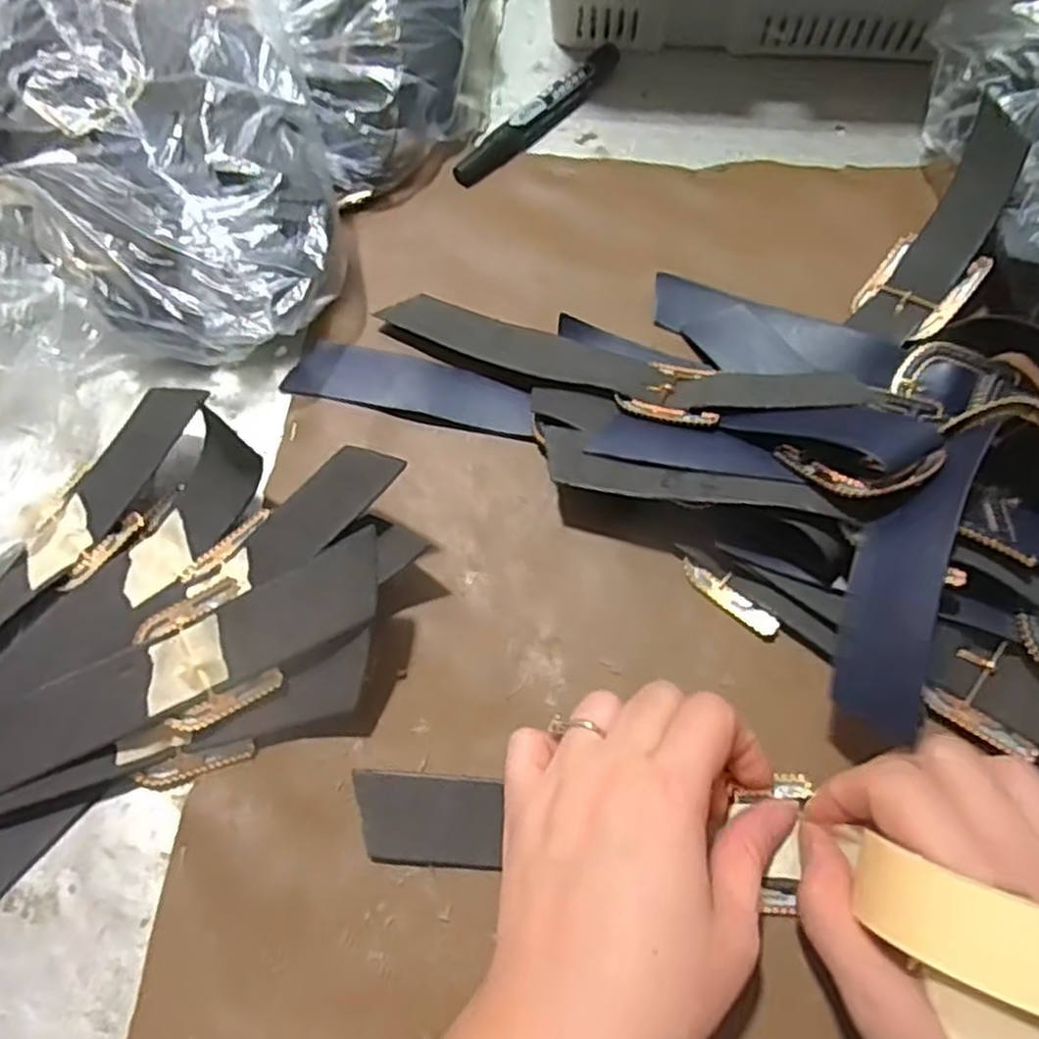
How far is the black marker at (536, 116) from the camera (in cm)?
43.1
